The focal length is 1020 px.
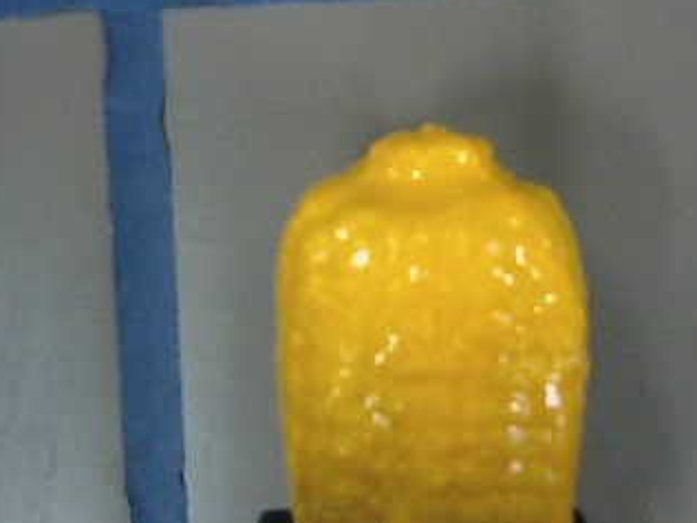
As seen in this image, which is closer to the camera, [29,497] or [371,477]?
[371,477]

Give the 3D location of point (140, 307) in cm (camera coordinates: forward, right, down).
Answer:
(16.3, -3.3, 0.7)

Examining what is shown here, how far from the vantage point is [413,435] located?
0.135 meters

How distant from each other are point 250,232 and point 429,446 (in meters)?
0.046

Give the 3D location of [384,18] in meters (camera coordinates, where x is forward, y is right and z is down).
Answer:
(0.154, 0.006, -0.037)

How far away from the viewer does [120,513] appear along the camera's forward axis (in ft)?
0.554

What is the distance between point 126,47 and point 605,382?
0.091 metres

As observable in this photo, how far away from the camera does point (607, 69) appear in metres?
0.154

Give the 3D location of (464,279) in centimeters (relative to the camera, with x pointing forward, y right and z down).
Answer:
(13.4, 1.5, 0.2)

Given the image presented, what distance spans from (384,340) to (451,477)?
0.78 inches

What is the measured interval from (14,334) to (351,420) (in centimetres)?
6.2

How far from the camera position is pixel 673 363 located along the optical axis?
0.528ft

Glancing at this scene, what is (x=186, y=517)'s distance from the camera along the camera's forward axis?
0.168 m

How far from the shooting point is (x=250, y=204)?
0.523 feet

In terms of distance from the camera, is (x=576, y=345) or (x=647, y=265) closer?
(x=576, y=345)

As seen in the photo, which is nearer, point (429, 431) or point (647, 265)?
point (429, 431)

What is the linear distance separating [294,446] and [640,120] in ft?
0.234

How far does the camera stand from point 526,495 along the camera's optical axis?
0.447ft

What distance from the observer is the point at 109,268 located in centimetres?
16.2

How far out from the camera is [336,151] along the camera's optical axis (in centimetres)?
15.7

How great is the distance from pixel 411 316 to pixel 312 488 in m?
0.028
